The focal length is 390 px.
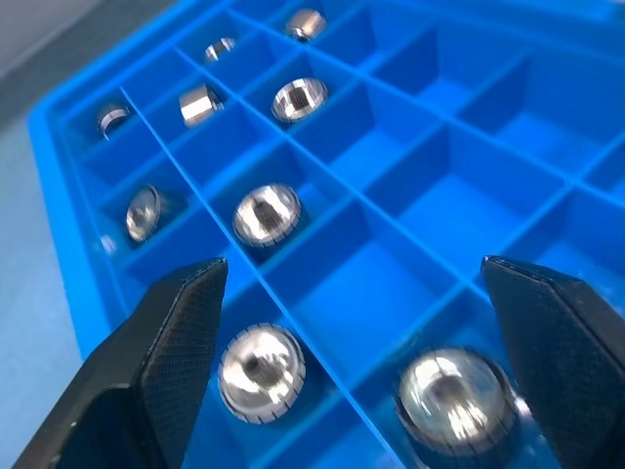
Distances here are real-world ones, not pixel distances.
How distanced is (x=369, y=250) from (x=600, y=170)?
9.2 cm

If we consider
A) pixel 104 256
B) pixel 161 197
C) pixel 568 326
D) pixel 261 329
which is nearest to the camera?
pixel 568 326

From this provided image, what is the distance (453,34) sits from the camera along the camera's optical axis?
0.629 ft

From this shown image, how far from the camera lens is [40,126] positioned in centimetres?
26.4

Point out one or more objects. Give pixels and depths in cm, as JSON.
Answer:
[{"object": "metal roller", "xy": [455, 401], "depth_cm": 11.3}]

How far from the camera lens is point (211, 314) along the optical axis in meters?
0.09

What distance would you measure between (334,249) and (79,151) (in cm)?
20.0

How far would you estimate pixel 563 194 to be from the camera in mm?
127

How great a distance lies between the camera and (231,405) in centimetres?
13.9

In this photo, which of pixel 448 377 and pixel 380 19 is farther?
pixel 380 19

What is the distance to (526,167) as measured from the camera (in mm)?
137

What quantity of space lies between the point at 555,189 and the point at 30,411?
278 mm

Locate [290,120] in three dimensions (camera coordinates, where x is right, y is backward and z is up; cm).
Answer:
(-1.1, -21.6, 6.7)

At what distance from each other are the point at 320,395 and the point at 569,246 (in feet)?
0.35

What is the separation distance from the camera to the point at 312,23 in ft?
0.81

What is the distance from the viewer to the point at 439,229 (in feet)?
0.54

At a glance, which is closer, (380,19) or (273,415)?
(273,415)

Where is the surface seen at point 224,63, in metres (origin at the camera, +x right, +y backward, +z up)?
(-0.059, -0.261, 0.121)
